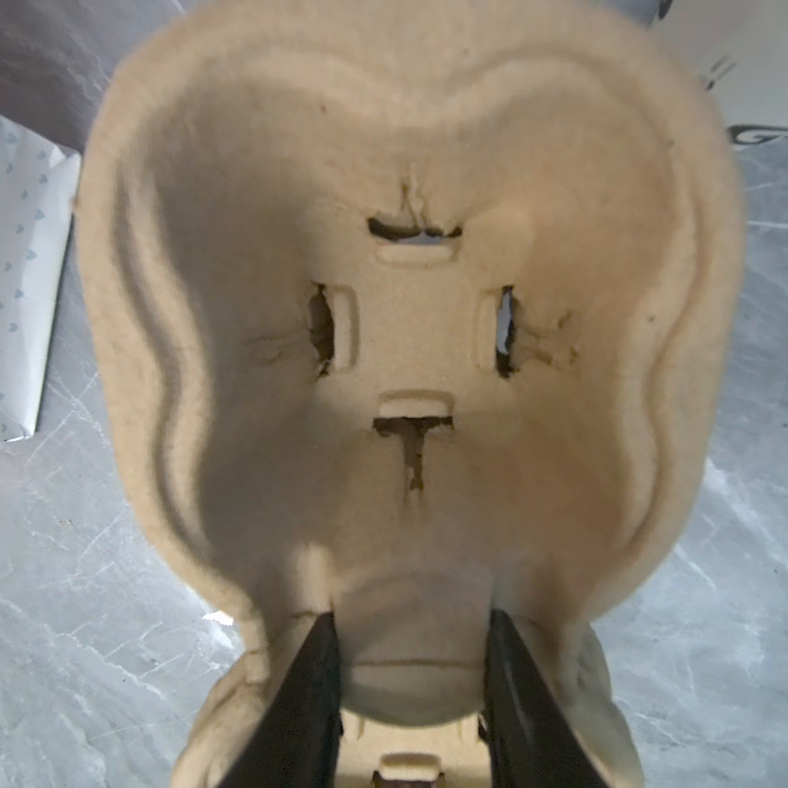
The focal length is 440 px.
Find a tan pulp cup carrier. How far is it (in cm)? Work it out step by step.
Location: (307, 129)
Edge pixels: (106, 394), (716, 391)
Span in the image = sqrt((716 - 106)^2 + (394 - 391)^2) = 610 px
Physical span ≈ 10.2 cm
Distance from the camera = focal length * physical span / span in the image = 440 * 10.2 / 610 = 7.4 cm
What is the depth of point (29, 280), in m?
0.173
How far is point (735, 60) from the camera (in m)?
0.123
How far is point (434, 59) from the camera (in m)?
0.065
